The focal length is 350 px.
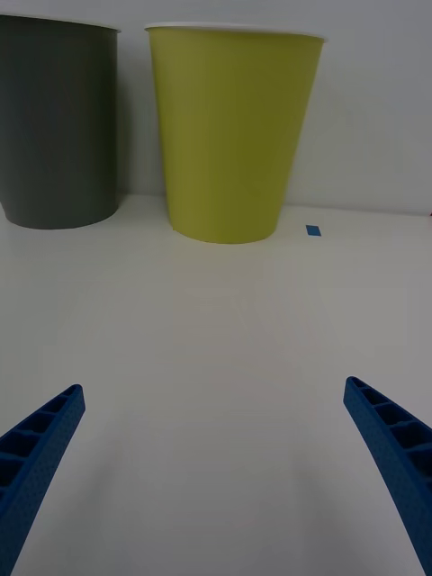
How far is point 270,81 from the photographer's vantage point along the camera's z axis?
34.5cm

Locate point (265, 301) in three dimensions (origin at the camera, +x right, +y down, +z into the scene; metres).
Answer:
(0.050, 0.013, 0.351)

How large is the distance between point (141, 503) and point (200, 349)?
124 millimetres

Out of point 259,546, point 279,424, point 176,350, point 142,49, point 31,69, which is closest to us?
point 259,546

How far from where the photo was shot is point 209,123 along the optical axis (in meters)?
0.37

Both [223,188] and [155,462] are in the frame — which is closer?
[155,462]

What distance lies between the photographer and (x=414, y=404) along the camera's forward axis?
251 mm

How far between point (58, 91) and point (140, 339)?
0.975 feet

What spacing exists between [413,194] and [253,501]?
1.877 ft

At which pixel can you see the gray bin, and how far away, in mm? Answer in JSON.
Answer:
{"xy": [58, 125], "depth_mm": 405}

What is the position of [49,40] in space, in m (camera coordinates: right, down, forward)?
(-0.168, -0.253, 0.355)

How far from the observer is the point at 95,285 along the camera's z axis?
0.36m

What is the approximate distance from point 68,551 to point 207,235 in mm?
353

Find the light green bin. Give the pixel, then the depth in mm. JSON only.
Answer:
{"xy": [229, 135], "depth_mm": 376}

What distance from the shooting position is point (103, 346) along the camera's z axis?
284mm

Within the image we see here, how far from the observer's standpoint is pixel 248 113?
362 millimetres

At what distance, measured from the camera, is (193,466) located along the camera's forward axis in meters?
0.20

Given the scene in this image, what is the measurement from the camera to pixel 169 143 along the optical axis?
0.42 meters

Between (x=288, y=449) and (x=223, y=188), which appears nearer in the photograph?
(x=288, y=449)
